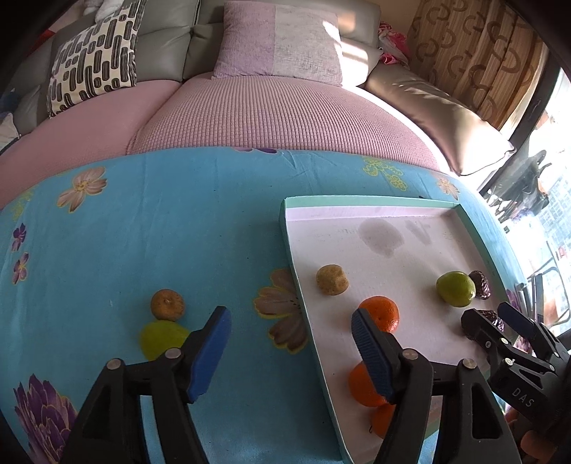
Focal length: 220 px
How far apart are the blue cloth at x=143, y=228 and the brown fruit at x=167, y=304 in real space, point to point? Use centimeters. roughly 9.1 centimeters
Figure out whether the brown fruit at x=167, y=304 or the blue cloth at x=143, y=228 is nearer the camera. The brown fruit, I think.
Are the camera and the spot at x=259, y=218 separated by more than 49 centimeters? No.
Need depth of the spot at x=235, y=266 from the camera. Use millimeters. Roughly 180 millimeters from the viewpoint.
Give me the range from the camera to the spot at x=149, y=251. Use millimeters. Depth: 167 millimeters.
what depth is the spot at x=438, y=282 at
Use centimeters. Approximately 19.1 centimeters.
